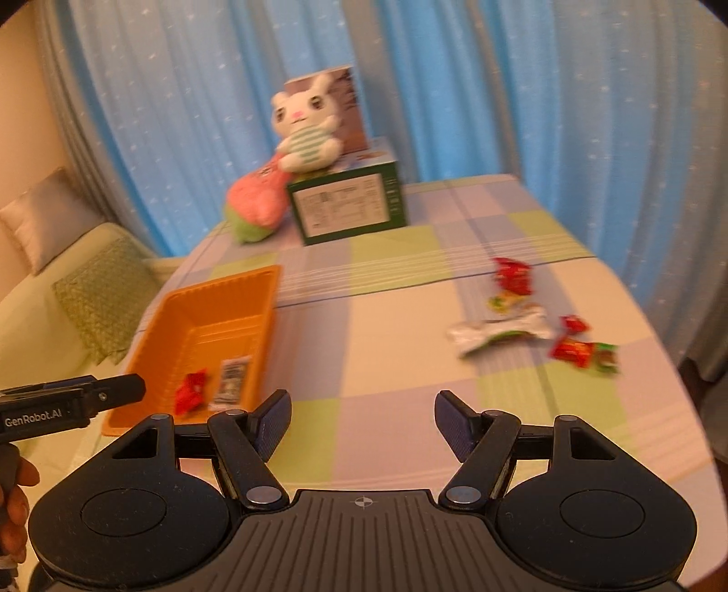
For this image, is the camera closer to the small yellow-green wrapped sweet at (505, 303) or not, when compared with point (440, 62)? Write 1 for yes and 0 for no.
1
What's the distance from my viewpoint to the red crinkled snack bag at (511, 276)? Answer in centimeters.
Approx. 39.2 centimeters
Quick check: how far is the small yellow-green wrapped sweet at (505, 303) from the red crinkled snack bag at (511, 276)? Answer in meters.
Approx. 0.035 meters
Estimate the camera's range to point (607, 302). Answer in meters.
Approx. 0.366 meters
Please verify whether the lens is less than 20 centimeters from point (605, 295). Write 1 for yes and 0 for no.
0
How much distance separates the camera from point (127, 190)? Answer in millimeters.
Approx. 1180 millimeters
